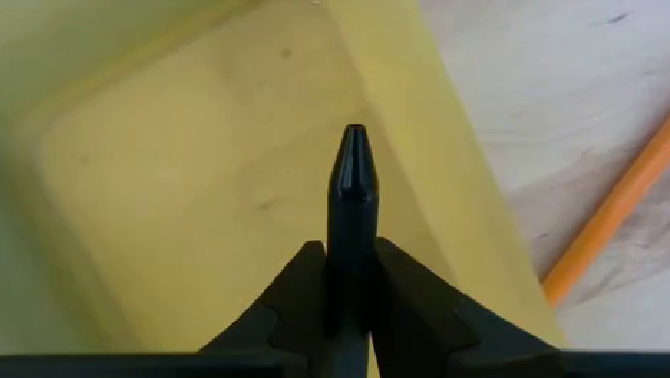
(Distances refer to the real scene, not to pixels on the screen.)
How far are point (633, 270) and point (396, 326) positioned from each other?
0.109 meters

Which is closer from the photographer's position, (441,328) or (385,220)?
(441,328)

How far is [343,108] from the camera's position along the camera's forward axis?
5.57 inches

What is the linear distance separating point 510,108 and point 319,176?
6.1cm

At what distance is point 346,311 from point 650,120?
0.370 ft

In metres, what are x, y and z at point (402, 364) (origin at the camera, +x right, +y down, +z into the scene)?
(0.011, 0.030, 0.080)

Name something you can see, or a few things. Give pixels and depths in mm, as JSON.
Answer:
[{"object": "black pen", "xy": [353, 190], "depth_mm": 87}]

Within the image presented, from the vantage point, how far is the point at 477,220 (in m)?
0.148

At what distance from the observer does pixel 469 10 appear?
5.36 inches

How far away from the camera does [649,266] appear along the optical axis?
15.3cm

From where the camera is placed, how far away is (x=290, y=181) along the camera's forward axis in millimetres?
146

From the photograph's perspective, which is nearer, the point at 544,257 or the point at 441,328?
the point at 441,328

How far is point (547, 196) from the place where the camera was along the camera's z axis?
0.483ft

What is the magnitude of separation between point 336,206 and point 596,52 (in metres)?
0.101

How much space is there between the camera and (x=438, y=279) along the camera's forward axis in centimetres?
8.5

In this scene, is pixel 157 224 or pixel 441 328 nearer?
pixel 441 328

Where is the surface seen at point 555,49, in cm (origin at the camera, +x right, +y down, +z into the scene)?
(6.4, -4.1, 13.9)

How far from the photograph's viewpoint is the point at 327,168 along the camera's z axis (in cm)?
14.5
